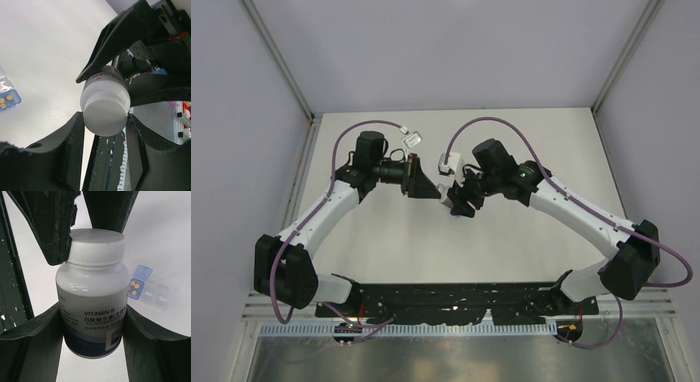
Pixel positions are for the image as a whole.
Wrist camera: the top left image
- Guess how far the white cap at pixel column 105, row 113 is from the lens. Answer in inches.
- 5.2 inches
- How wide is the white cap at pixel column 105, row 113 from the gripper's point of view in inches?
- 1.5 inches
